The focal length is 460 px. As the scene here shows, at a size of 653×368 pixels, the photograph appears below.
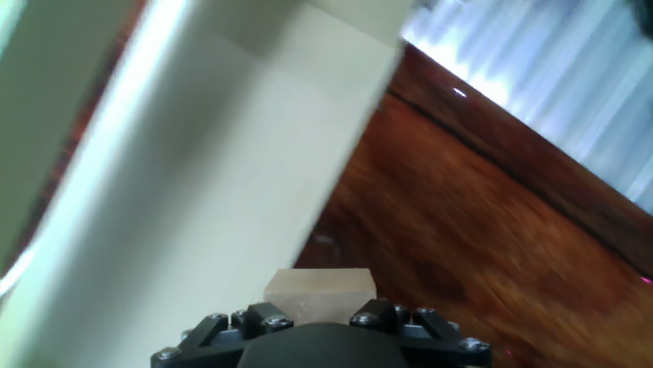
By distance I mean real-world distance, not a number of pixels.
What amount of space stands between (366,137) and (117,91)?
0.321 metres

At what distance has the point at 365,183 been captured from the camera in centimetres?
58.0

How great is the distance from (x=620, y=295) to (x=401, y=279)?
0.266 meters

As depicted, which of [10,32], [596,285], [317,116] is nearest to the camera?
[10,32]

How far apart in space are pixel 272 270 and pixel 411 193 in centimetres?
29.6

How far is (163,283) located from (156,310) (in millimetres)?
20

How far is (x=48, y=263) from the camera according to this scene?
328 millimetres

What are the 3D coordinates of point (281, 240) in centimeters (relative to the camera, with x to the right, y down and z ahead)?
(-3.4, 4.3, 32.2)

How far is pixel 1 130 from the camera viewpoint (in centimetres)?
23.2

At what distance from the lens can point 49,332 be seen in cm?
32.8

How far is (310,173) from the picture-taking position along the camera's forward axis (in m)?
0.321

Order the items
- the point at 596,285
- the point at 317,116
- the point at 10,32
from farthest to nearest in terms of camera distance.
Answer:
the point at 596,285 > the point at 317,116 > the point at 10,32

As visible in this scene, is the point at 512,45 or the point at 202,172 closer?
the point at 202,172

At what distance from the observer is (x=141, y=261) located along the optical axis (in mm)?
327

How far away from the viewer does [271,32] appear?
0.321 m

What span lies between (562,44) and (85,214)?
21.89 inches

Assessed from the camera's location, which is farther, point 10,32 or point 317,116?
point 317,116

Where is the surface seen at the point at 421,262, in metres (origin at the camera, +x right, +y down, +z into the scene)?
(0.115, 0.103, 0.576)

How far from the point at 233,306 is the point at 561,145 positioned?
45.1cm

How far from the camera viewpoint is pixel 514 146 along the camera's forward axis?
0.572 meters

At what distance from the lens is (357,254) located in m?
0.580

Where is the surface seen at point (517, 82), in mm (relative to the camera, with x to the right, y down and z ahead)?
(233, -121, 574)

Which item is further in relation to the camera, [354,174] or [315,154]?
[354,174]
